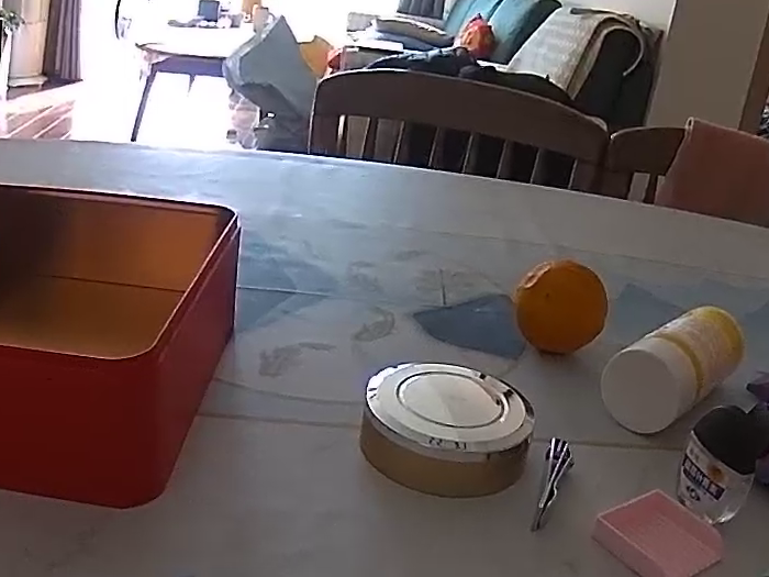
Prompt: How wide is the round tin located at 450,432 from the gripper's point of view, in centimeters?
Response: 7.1 centimeters

